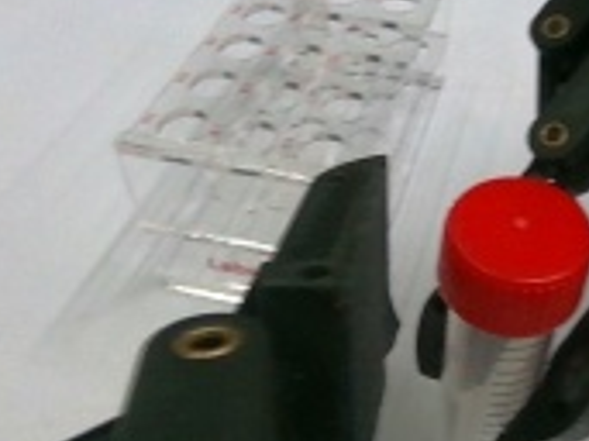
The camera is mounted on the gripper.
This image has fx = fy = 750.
How much distance separates the camera from the spot at pixel (x=46, y=253) in inches?
~12.6 inches
Hey, which is nearer the camera, the spot at pixel (x=580, y=184) or the spot at pixel (x=349, y=201)?
the spot at pixel (x=349, y=201)
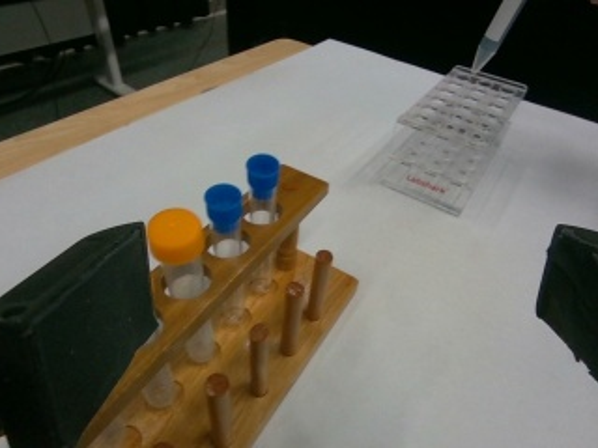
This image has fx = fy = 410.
How much distance separates the camera from the spot at pixel (x=455, y=359) in inches?
~10.2 inches
Hey, which is nearer the camera, the spot at pixel (x=314, y=224) or the spot at pixel (x=580, y=165)?
the spot at pixel (x=314, y=224)
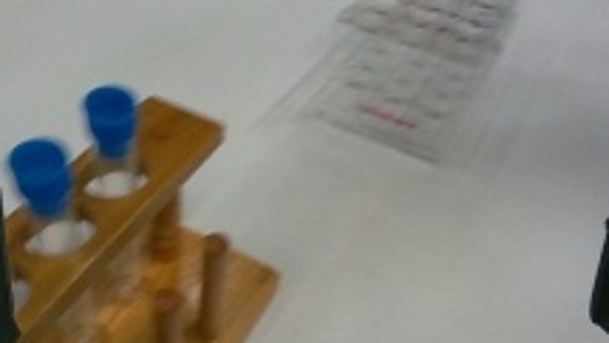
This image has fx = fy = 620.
How much distance separates the camera from the spot at pixel (x=327, y=128) in inches?
~15.1 inches
Hey, which is nearer the camera, the spot at pixel (x=324, y=199) or the spot at pixel (x=151, y=26)?
the spot at pixel (x=324, y=199)
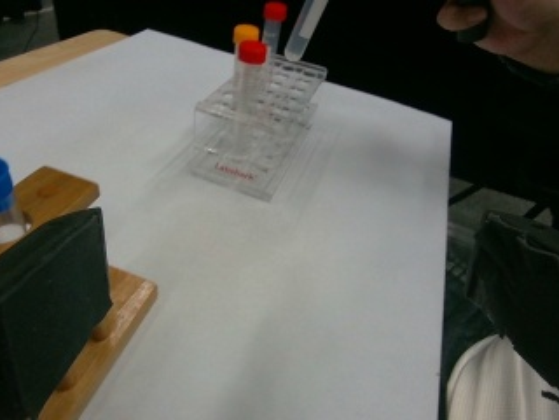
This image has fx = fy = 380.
How much distance separates the camera from the spot at pixel (x=172, y=146) in inches?
~15.1 inches
Hey, which is nearer the camera, the spot at pixel (x=201, y=51) or the spot at pixel (x=278, y=328)?
the spot at pixel (x=278, y=328)
